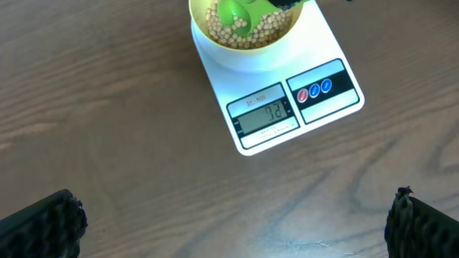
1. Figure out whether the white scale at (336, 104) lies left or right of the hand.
right
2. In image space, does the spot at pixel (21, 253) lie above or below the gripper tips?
below
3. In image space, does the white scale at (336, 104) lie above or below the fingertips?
above
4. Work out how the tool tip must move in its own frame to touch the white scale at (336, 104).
right 0.109 m, down 0.091 m, forward 0.250 m
